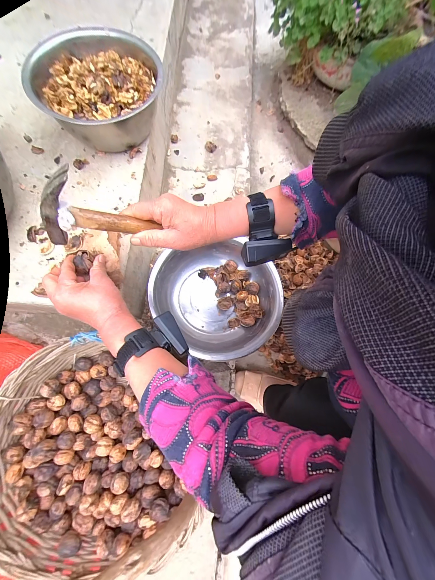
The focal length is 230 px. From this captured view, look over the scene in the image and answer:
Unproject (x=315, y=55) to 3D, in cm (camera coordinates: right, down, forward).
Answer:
(31.6, -75.9, 73.4)

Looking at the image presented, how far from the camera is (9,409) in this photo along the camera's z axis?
1.413ft

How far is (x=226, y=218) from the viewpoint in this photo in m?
0.316

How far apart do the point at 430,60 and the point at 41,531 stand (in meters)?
0.786

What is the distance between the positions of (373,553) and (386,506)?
0.017 meters

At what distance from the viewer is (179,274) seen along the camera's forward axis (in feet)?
1.943

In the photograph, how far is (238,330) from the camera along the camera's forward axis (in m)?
0.567

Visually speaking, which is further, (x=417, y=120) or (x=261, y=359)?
(x=261, y=359)

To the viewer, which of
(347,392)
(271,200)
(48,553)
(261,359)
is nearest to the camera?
(347,392)

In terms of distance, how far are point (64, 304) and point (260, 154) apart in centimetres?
80.9

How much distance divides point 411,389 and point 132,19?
1072 millimetres

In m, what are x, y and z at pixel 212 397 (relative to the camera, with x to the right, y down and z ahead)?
(-0.005, 0.120, 0.254)

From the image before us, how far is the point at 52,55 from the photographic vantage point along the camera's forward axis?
17.29 inches

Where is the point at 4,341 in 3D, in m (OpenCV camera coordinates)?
(-0.474, 0.115, 0.506)

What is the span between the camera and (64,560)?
1.325 feet

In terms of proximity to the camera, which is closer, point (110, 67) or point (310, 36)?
point (110, 67)

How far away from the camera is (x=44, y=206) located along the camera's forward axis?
24.7cm

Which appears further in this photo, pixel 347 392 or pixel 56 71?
pixel 56 71

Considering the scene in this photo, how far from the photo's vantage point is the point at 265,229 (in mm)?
323

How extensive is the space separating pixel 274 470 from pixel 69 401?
0.488 metres

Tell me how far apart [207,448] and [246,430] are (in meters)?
0.039

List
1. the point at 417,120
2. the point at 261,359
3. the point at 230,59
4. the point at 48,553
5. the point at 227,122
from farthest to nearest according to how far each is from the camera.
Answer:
the point at 230,59
the point at 227,122
the point at 261,359
the point at 48,553
the point at 417,120

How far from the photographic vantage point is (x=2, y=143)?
1.668 ft
